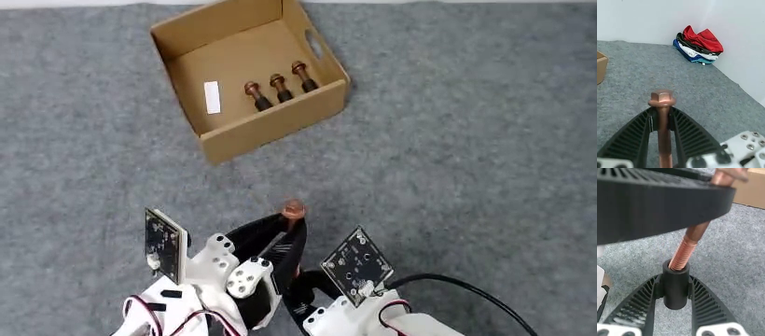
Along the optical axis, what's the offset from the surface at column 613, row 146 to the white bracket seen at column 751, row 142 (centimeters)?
From the camera, the white bracket seen at column 751, row 142 is more distant than the surface at column 613, row 146 by 5.8 centimetres.

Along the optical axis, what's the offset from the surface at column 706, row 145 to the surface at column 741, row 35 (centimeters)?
From the camera, the surface at column 741, row 35 is more distant than the surface at column 706, row 145 by 57.8 centimetres.

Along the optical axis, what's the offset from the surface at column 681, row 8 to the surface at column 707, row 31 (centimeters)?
From the camera, the surface at column 707, row 31 is more distant than the surface at column 681, row 8 by 12.2 centimetres.

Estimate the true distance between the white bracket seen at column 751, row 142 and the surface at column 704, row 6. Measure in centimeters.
The 3D distance between the white bracket seen at column 751, row 142 and the surface at column 704, row 6 comes to 68.1 centimetres.

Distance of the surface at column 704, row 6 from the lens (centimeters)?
The estimated depth of the surface at column 704, row 6 from the camera is 69.7 centimetres.

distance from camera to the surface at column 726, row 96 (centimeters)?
The surface at column 726, row 96 has a depth from the camera of 57.3 centimetres.

